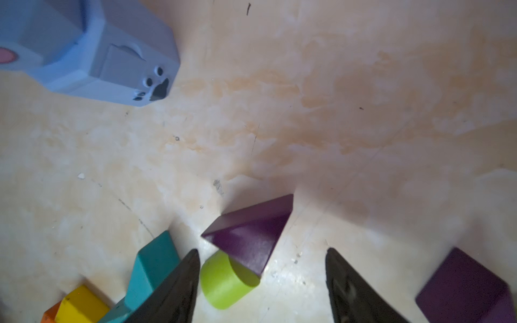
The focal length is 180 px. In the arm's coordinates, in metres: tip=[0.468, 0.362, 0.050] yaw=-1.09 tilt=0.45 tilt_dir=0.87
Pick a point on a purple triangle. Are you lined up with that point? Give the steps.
Purple triangle: at (248, 232)
Spot straight below the gripper: (262, 256)
Error right in the picture ≈ -0.007 m
Error up in the picture ≈ 0.013 m
Picture right, in the arm's axes = (cos(yaw), sin(yaw)) = (cos(-1.09), sin(-1.09)) = (0.462, -0.887)
Picture up, in the arm's axes = (-sin(yaw), cos(yaw)) = (0.887, 0.462)
Move = error right × picture right + error up × picture up = -0.007 × (0.462, -0.887) + 0.013 × (0.887, 0.462) = (0.008, 0.012) m
Target = tip + move = (0.468, 0.362) + (0.008, 0.012) = (0.476, 0.374) m
Distance to move = √(0.008² + 0.012²) = 0.014 m
Lined up (within 0.02 m)? 0.014 < 0.02, so yes
